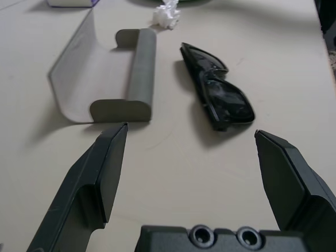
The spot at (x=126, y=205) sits 6.7 inches from the camera.
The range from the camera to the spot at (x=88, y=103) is 9.5 inches.
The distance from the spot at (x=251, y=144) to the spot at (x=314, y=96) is 4.2 inches.
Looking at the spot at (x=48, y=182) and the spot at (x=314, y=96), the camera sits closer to the spot at (x=48, y=182).
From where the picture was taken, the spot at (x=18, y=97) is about 9.9 inches away.
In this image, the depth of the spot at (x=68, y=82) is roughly 8.7 inches.
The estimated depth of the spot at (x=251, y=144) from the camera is 8.0 inches.
